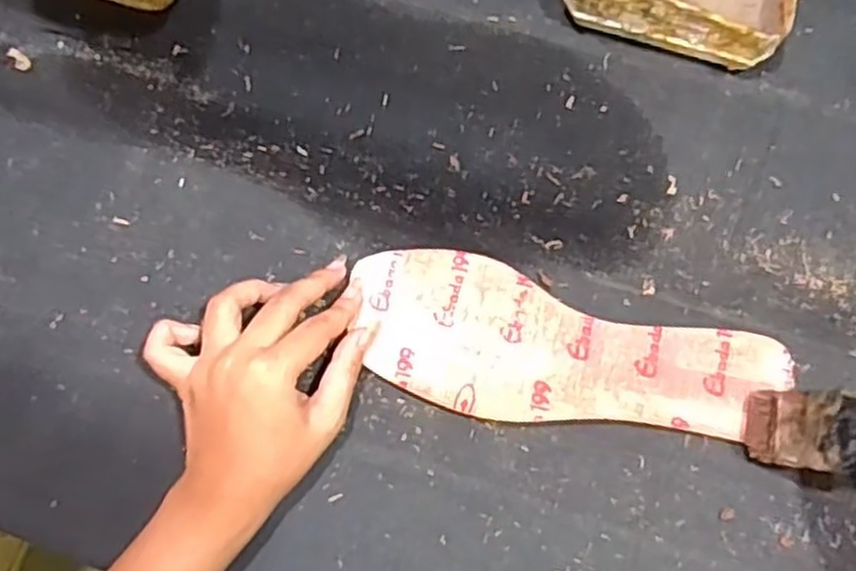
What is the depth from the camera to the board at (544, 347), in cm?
41.3
